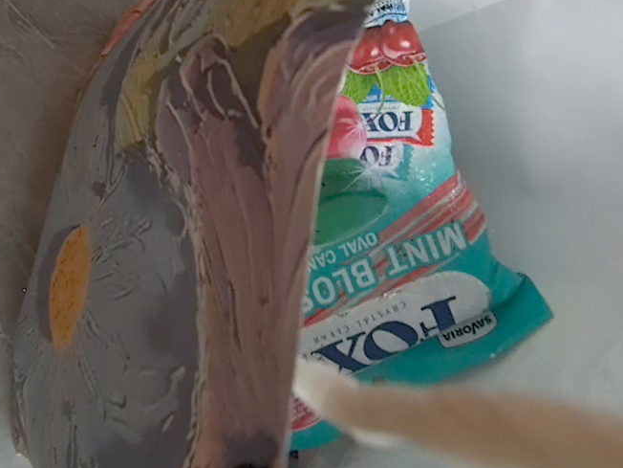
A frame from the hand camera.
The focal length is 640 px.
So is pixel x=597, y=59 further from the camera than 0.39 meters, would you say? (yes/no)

no

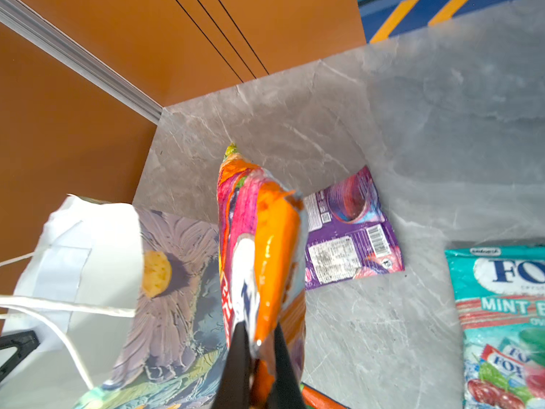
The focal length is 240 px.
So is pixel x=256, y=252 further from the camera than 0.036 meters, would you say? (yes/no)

yes

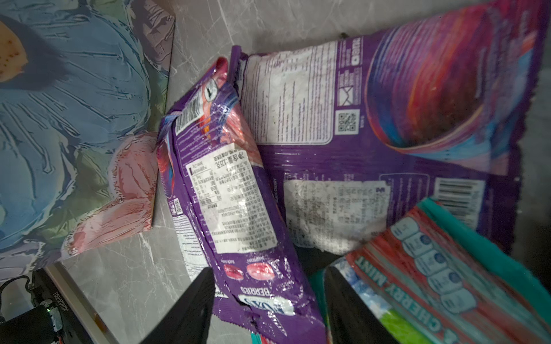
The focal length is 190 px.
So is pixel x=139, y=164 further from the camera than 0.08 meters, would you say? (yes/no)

yes

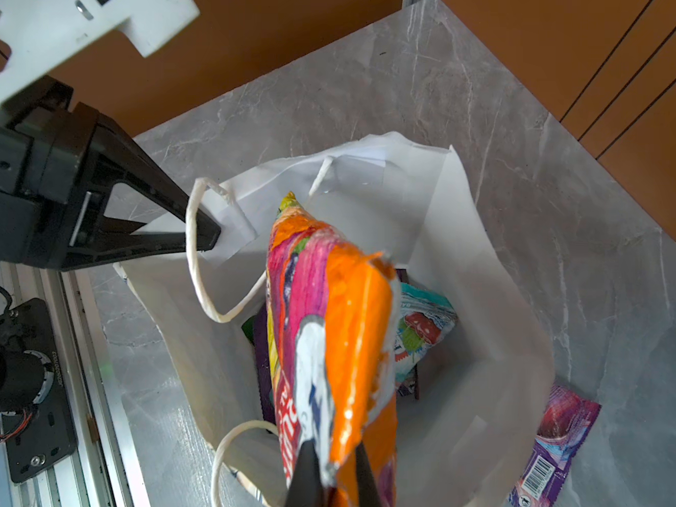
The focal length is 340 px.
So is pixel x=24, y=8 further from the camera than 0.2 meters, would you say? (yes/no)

no

